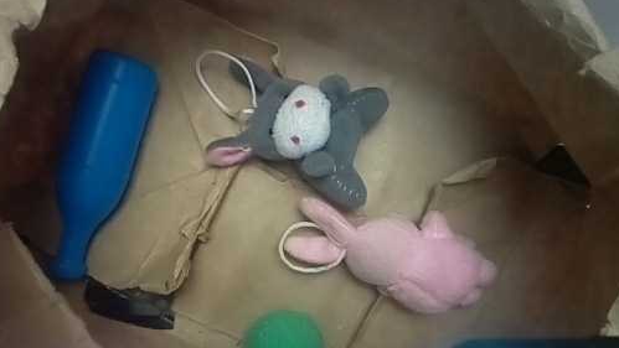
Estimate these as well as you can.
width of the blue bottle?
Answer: The blue bottle: about 3.4cm.
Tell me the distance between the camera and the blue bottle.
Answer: The blue bottle sits about 19.5cm away.
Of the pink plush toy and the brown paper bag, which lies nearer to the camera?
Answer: the brown paper bag
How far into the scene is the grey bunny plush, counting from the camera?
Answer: Approximately 17.4cm.
